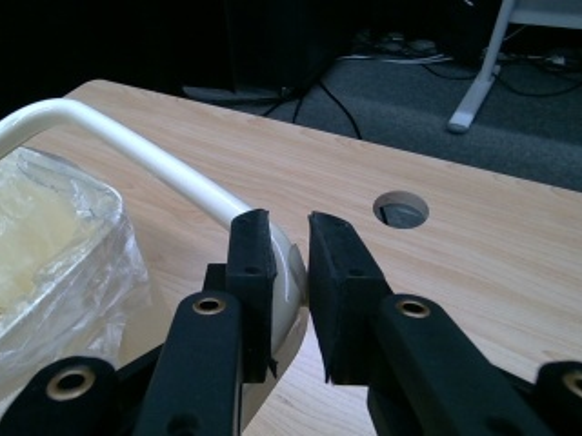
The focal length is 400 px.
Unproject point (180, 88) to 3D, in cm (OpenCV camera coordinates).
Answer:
(-44.1, -52.1, 154.6)

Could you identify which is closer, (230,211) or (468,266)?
(230,211)

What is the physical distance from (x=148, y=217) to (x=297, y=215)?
15.6 cm

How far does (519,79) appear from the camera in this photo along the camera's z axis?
5.540 ft

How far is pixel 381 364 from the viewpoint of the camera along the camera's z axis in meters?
0.074

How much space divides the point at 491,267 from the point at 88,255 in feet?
0.988

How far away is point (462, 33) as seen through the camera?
1739 millimetres

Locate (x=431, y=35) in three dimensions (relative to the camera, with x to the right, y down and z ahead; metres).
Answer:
(0.650, -0.850, 1.895)

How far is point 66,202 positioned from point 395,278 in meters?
0.250

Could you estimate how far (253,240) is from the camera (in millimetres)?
87

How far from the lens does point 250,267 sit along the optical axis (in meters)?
0.077

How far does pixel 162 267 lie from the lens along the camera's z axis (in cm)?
35.6

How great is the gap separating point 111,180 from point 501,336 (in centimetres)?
41.1

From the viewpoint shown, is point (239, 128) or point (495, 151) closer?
point (239, 128)

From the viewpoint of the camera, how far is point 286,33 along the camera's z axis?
1504mm

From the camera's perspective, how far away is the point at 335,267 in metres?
0.080

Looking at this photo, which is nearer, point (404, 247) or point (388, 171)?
point (404, 247)

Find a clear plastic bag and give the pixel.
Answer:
(6, 253)
